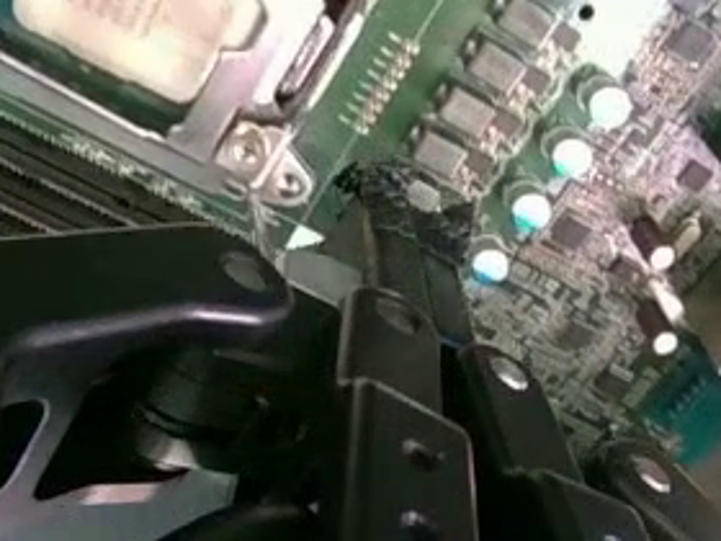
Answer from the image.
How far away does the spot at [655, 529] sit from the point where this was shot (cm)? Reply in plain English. Seen from the camera, the spot at [655, 529] lies at a depth of 10.8 cm.
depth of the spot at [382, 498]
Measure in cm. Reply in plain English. The spot at [382, 498] has a depth from the camera of 8.3 cm.
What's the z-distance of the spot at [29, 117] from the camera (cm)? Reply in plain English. The spot at [29, 117] appears at a camera distance of 20.9 cm.
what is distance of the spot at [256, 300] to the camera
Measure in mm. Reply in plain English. From where the picture was taken, the spot at [256, 300] is about 109 mm away.
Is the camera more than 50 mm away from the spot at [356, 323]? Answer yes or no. yes
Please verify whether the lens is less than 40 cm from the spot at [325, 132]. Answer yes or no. yes
